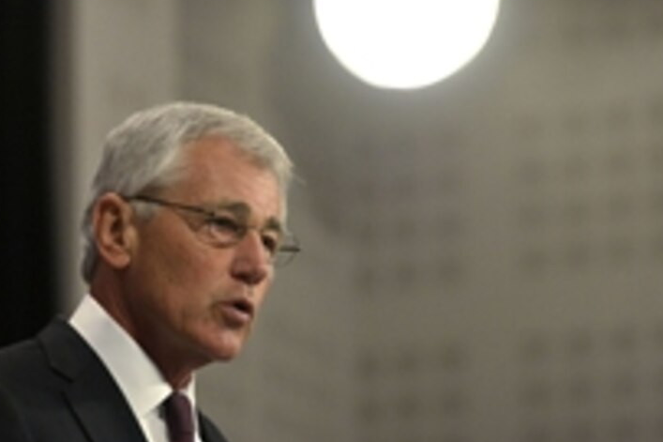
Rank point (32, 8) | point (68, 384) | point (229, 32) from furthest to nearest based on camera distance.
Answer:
1. point (229, 32)
2. point (32, 8)
3. point (68, 384)

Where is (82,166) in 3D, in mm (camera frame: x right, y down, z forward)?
(-637, -139, 9904)

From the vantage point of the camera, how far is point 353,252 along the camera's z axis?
14950mm

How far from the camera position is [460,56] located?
12.3 meters

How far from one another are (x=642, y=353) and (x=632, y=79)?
1.07m

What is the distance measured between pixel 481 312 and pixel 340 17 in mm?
2476

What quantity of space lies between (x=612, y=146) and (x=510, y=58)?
0.65m

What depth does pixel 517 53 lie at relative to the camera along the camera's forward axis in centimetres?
1468

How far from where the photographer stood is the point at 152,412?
5072mm

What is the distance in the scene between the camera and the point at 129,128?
5.31 meters

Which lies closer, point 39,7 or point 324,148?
point 39,7

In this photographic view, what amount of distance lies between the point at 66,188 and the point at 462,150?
18.6 ft

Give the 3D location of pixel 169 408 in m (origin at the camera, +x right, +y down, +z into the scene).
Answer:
(-0.21, 0.25, 5.09)

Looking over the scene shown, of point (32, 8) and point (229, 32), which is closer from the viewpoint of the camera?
point (32, 8)

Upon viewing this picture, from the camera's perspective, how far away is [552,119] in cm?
1444

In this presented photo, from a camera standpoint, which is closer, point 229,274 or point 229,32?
point 229,274

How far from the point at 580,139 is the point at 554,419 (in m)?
1.05

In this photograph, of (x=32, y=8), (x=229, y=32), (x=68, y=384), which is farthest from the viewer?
(x=229, y=32)

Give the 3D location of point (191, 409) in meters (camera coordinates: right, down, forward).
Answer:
(-0.18, 0.25, 5.12)

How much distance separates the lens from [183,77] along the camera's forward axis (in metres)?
12.4

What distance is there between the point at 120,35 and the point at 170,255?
220 inches

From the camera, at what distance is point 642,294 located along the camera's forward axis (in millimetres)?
13968

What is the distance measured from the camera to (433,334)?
48.0 feet
